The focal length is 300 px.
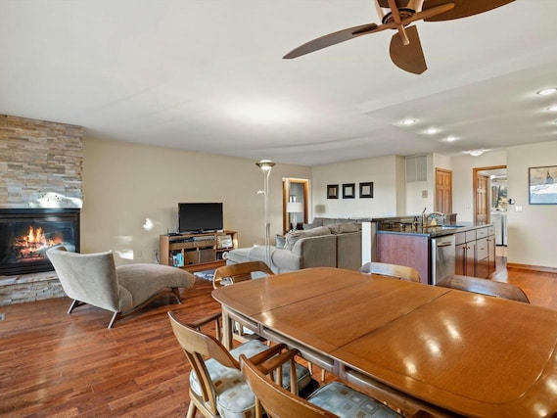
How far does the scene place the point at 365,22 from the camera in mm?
2013

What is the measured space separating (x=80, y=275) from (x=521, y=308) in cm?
370

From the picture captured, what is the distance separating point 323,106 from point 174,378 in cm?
312

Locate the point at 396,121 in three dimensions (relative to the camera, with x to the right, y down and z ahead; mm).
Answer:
(1575, -1155, 3900)

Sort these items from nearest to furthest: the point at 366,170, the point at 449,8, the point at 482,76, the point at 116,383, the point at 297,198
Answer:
the point at 449,8 < the point at 116,383 < the point at 482,76 < the point at 366,170 < the point at 297,198

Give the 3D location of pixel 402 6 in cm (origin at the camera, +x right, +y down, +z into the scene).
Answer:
(56, -91, 131)

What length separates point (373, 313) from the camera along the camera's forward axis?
1338mm

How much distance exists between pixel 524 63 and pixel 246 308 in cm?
290

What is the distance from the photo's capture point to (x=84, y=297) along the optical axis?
342 centimetres

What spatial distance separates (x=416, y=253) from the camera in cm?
364

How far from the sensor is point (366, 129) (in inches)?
182

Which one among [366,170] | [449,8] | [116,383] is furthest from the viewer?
[366,170]

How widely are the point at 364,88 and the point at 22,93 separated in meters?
3.64

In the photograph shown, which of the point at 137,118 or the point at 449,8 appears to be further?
the point at 137,118

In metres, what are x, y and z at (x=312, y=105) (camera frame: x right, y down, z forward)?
(0.41, -1.24, 3.55)

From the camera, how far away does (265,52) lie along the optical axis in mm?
2363

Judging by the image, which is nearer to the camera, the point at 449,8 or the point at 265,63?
the point at 449,8

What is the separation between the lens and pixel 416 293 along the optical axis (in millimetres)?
1618

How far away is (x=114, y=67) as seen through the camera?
264 cm

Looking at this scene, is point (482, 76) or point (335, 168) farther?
point (335, 168)

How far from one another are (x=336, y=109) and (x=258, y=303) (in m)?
2.89

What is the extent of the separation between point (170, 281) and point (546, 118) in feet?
17.5

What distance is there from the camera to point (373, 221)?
157 inches
